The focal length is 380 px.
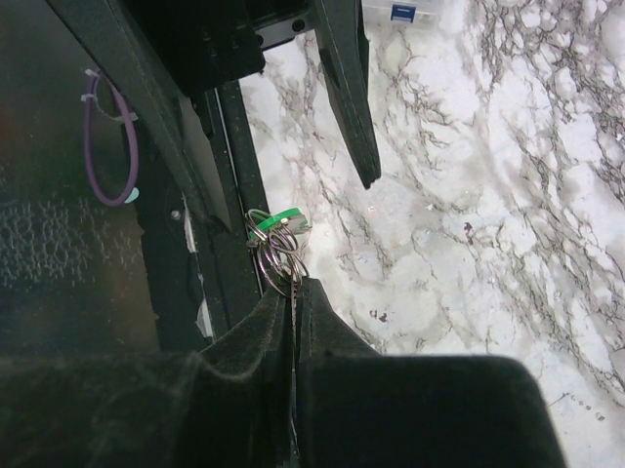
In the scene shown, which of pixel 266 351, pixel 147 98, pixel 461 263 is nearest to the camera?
pixel 266 351

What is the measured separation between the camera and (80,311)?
44.3cm

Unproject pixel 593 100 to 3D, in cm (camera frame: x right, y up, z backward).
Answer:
(31.5, 15.4, -42.9)

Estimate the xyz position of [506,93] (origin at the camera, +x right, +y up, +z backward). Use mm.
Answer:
(221, 167, -440)

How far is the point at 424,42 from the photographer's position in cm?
45.9

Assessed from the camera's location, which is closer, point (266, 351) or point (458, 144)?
point (266, 351)

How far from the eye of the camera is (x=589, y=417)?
0.377 meters

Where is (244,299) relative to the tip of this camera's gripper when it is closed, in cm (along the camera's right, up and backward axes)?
(-7.4, -5.1, -28.1)

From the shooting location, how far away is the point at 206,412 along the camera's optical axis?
3.8cm

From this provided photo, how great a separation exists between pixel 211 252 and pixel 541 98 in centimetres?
41.8

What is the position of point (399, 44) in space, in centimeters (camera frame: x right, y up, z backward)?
(10.3, 23.4, -46.2)

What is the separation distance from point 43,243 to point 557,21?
2.205 ft

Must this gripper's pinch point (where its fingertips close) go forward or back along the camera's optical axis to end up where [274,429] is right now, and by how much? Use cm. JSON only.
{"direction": "back", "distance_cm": 8.5}

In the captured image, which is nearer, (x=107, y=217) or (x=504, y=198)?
(x=504, y=198)

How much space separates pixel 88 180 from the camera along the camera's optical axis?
46.8 centimetres

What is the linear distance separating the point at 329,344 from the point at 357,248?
348mm

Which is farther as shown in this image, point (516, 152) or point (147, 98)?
point (516, 152)

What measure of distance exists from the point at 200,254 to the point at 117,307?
11.4cm

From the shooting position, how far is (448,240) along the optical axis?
0.418 meters

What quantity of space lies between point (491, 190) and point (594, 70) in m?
0.188

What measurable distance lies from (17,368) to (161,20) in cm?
15.2

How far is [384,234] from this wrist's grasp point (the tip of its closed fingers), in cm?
29.0

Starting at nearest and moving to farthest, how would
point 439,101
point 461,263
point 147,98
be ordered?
point 147,98 < point 461,263 < point 439,101

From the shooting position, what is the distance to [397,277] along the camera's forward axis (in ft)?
1.367

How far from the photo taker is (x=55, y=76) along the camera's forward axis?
0.497 m

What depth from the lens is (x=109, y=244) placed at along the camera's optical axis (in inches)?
17.83

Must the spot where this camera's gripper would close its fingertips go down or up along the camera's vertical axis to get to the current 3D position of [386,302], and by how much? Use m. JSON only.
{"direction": "down", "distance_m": 0.052}
